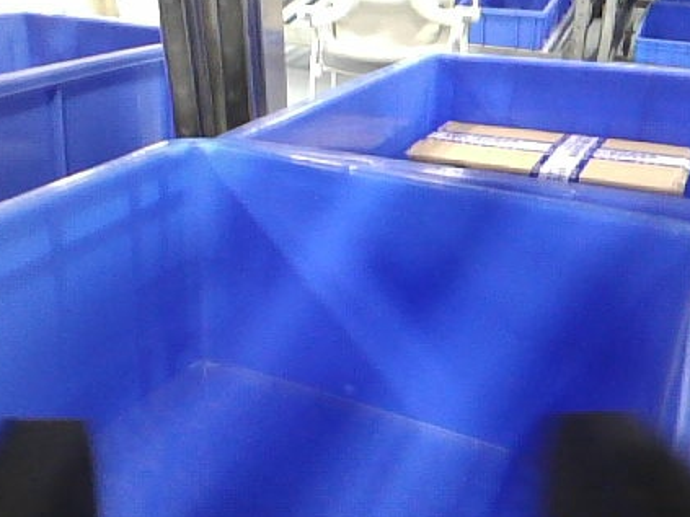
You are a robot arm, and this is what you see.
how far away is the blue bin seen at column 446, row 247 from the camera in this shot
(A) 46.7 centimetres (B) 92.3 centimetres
(A) 46.7 centimetres
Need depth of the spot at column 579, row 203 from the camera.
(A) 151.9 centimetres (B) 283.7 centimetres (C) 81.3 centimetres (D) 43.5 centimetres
(D) 43.5 centimetres
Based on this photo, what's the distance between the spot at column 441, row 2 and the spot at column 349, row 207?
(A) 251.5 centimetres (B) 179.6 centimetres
(B) 179.6 centimetres
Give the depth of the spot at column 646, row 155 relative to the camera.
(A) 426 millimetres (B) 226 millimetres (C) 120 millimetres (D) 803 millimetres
(D) 803 millimetres
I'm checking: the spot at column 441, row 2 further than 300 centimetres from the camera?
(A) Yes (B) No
(B) No
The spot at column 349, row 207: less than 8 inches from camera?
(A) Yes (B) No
(B) No
